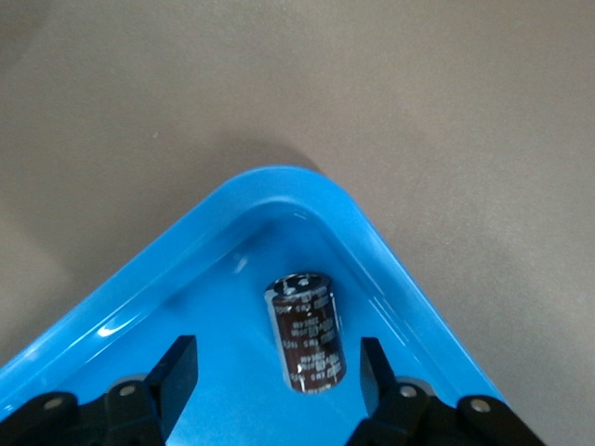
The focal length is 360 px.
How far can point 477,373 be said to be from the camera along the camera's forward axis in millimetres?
144

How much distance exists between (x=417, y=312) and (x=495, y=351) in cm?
6.8

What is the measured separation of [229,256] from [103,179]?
2.83 inches

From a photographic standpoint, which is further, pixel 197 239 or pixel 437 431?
pixel 197 239

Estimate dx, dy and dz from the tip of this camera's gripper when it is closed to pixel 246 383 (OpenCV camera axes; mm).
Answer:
(-18, 21, 26)

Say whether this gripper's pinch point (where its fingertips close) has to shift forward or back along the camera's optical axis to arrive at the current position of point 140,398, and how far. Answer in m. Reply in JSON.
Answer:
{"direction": "back", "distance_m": 0.058}

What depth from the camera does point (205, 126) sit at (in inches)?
6.41

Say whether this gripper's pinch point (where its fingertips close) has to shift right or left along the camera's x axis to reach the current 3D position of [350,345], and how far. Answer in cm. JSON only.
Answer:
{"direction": "right", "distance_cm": 3.5}

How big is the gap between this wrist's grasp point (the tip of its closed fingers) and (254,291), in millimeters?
35

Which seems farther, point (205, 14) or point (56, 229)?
point (56, 229)

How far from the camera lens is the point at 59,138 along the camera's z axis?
0.171 m

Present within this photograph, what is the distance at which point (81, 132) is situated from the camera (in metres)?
0.169

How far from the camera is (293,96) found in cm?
15.6

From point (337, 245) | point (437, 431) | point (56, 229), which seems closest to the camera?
point (437, 431)

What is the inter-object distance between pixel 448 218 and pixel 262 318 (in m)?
0.101

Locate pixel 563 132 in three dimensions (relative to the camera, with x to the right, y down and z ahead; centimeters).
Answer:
(11.0, -4.0, 15.0)

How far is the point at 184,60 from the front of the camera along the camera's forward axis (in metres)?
0.157

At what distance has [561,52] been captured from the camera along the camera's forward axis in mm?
143

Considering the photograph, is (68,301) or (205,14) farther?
(68,301)

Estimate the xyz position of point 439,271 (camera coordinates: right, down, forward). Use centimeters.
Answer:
(6.5, 2.1, 16.9)

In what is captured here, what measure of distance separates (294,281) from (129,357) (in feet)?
0.339

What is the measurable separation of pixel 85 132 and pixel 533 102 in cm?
19.9

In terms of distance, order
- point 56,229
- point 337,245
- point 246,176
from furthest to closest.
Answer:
1. point 56,229
2. point 337,245
3. point 246,176

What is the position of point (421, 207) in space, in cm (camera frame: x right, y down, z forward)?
(5.5, -0.9, 16.3)

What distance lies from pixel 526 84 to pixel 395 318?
11.1 cm

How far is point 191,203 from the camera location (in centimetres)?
17.2

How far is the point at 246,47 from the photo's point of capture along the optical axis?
153 millimetres
